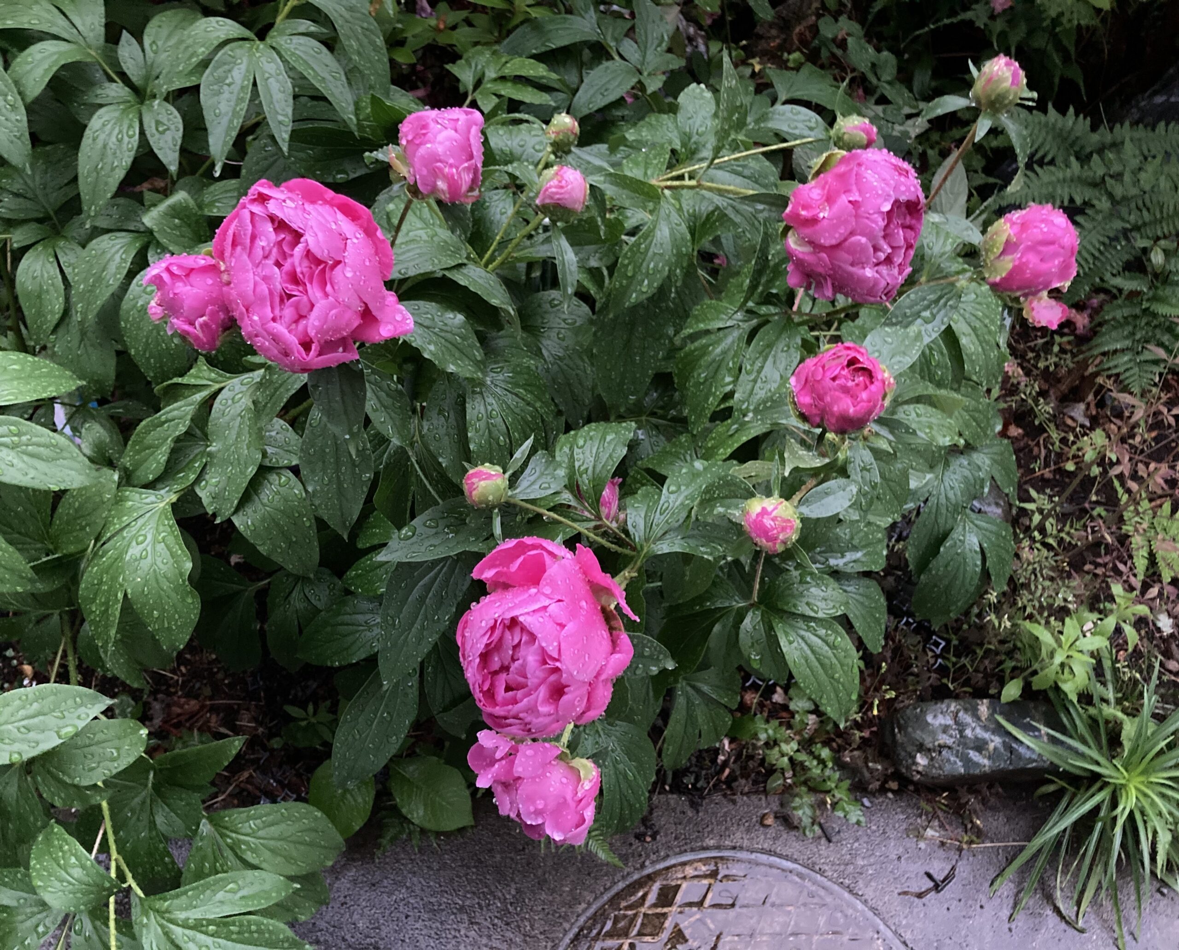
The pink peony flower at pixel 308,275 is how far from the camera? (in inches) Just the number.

23.2

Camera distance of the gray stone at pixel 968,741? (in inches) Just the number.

51.7

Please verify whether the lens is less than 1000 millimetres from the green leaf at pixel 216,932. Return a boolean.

True

